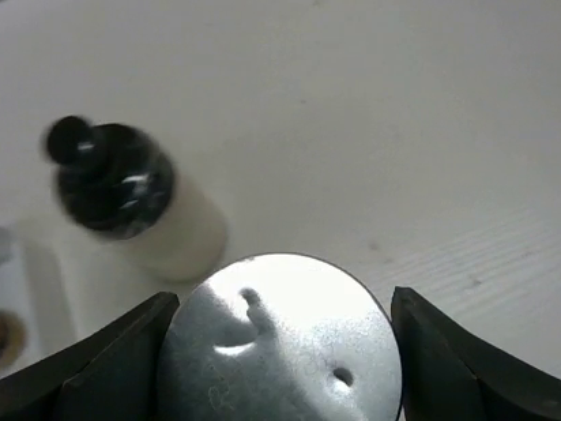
Input: Give me the width of the small dark bottle located at (120, 187), please. (in meters) Leave out the unit.
Output: 0.053
Input: The small dark bottle located at (120, 187) — depth (meters)? Leave out the unit.
Output: 0.257
